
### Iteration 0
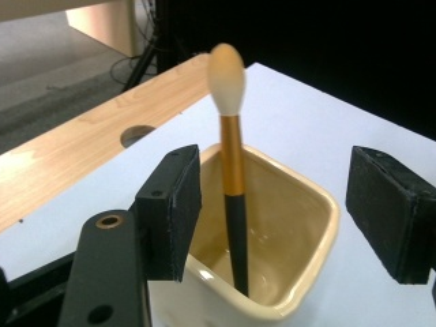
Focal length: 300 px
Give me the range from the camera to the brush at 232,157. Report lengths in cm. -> Roughly 16.8 centimeters
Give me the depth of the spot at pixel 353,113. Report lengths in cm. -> Roughly 42.0 centimeters
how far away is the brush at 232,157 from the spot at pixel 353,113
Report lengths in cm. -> Roughly 32.5 centimeters
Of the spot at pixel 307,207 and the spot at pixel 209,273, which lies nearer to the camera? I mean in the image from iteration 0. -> The spot at pixel 209,273

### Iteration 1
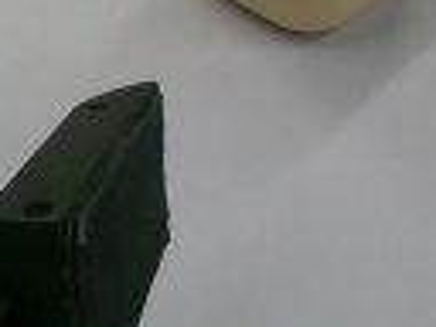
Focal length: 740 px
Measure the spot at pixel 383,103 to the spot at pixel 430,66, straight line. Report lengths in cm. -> Roughly 3.3 centimeters
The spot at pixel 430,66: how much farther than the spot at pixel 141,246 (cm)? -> Roughly 18.5 centimeters
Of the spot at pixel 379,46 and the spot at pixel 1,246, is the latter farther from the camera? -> No

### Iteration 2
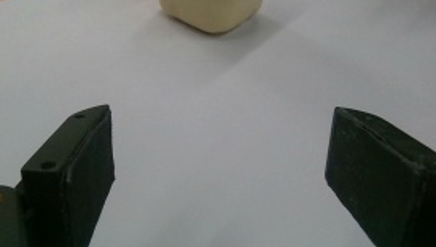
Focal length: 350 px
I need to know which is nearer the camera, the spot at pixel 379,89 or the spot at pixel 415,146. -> The spot at pixel 415,146
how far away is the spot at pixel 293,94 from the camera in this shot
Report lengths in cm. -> Roughly 26.9 centimeters
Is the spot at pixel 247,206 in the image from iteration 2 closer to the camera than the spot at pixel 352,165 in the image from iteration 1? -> Yes
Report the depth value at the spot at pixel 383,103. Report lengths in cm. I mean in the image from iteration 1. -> Roughly 26.2 centimeters
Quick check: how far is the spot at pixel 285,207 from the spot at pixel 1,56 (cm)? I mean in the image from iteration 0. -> Roughly 192.1 centimeters
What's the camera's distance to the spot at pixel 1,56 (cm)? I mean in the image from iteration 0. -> Roughly 161.0 centimeters
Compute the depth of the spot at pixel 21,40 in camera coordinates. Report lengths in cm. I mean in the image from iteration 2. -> Roughly 27.6 centimeters
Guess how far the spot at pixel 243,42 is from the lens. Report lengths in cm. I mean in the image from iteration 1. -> Roughly 28.3 centimeters
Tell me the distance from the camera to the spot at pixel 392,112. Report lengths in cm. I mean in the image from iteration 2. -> Roughly 26.9 centimeters
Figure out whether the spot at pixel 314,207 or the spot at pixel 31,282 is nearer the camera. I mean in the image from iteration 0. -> The spot at pixel 31,282
